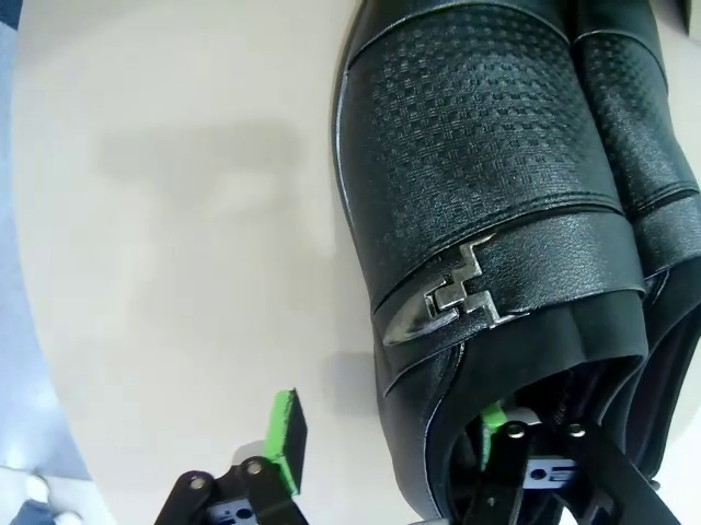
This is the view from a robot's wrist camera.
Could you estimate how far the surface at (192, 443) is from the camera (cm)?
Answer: Roughly 17.8 cm from the viewpoint.
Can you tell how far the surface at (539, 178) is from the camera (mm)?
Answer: The depth is 99 mm.
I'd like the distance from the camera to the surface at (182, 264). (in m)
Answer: Somewhere near 0.149 m.
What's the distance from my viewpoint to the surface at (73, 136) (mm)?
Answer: It's about 119 mm away.
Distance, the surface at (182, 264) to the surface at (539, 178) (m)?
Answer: ~0.133 m
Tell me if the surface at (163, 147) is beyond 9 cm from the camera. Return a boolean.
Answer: true
